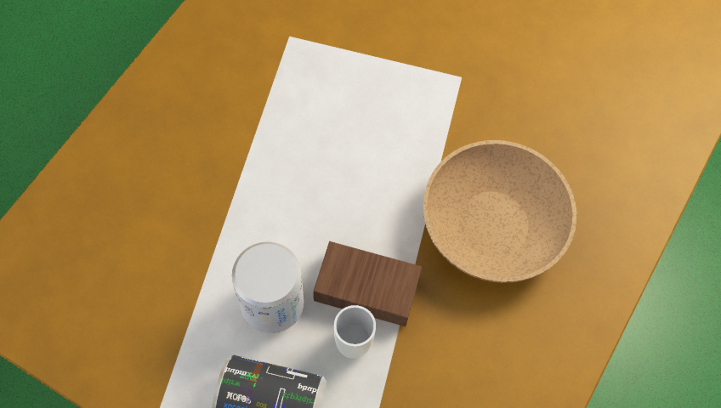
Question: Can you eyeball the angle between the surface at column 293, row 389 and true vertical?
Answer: 76 deg

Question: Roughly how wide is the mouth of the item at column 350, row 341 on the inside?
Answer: 0.041 m

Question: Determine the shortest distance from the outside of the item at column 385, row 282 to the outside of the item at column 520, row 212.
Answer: 0.026 m

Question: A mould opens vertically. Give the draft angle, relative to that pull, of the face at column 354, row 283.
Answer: 90 deg

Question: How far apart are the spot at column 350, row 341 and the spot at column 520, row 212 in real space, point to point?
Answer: 0.267 m

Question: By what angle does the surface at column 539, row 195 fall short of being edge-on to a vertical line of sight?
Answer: 49 deg

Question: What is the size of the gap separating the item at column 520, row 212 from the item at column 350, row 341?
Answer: 0.113 m

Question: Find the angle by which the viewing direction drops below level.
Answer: 66 deg

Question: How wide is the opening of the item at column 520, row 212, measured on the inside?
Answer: 0.172 m

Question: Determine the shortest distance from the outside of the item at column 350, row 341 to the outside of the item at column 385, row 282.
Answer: 0.011 m

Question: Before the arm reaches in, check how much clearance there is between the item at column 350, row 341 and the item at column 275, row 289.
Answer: 0.045 m

